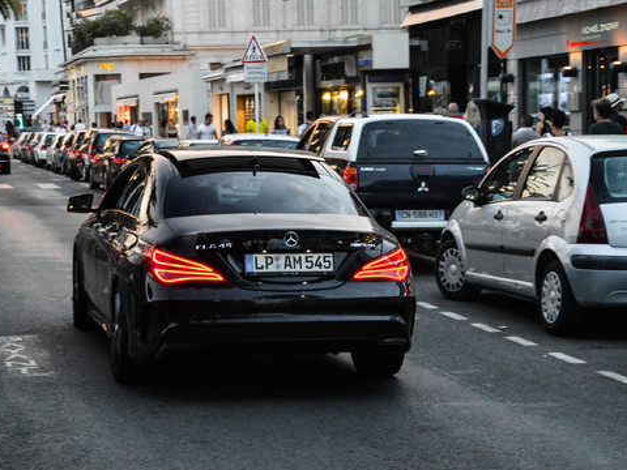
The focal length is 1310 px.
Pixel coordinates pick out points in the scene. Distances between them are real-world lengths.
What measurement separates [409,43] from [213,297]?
111 ft

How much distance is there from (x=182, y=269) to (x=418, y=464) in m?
1.96

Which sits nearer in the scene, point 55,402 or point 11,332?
point 55,402

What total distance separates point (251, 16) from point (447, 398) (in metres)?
68.3

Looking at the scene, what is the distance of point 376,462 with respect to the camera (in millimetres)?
6093

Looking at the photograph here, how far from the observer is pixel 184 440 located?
6566mm

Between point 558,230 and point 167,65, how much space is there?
6921 centimetres

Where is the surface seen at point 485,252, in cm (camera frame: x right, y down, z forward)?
(153, 16, 1165)

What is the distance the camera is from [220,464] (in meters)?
6.08

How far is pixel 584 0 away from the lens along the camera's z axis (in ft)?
91.9

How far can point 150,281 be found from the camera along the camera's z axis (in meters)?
7.41

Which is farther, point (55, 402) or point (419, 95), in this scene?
point (419, 95)

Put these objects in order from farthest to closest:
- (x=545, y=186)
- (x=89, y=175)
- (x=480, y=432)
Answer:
(x=89, y=175), (x=545, y=186), (x=480, y=432)

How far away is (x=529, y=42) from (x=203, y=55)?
149 feet

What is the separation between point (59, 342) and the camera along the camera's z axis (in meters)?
9.78

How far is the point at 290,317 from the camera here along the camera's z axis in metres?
7.31

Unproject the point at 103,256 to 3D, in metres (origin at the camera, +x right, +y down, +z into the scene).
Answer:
(-1.41, 0.14, 8.78)

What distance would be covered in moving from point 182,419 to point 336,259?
1.27 meters

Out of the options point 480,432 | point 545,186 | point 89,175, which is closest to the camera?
point 480,432

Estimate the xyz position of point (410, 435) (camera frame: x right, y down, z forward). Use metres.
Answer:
(0.50, 1.02, 6.69)

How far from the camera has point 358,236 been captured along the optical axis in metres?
7.55

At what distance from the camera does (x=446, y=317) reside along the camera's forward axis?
11.2 meters

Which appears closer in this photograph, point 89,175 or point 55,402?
point 55,402
